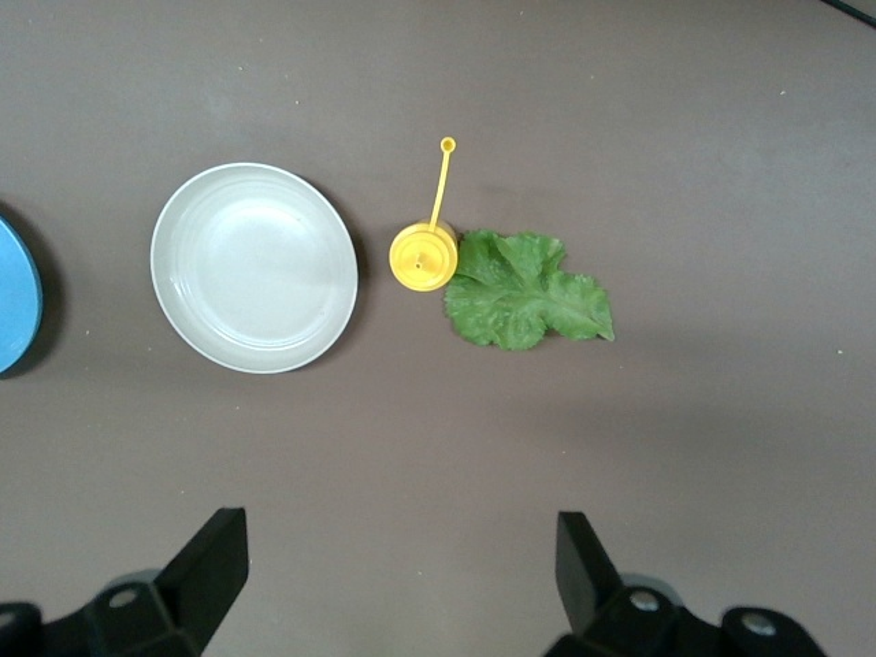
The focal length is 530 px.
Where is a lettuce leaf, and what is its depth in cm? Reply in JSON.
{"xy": [509, 293], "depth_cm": 50.3}
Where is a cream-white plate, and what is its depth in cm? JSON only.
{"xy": [253, 256], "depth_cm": 51.2}
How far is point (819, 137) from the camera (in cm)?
46.6
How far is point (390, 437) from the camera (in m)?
0.55
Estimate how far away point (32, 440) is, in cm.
57.9
